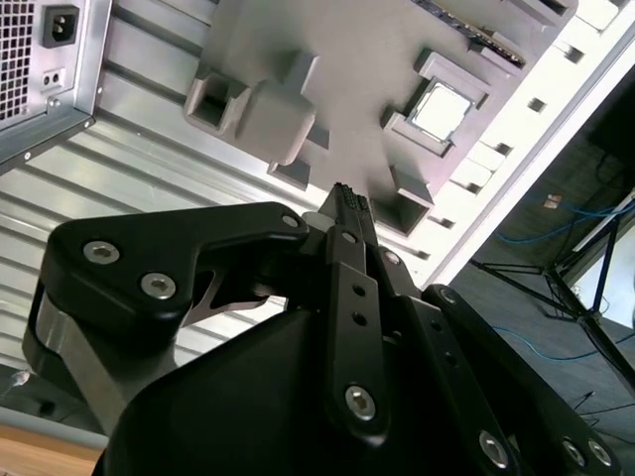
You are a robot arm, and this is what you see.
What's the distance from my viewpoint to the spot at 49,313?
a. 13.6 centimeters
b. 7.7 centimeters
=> b
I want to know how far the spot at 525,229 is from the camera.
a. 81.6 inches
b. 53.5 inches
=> b
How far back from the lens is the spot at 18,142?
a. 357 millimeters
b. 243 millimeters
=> b
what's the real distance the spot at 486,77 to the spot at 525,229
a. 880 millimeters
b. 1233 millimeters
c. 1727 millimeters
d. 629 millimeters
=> b
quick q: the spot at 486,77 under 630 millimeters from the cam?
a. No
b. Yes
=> b
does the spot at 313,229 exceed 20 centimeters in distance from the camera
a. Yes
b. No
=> b
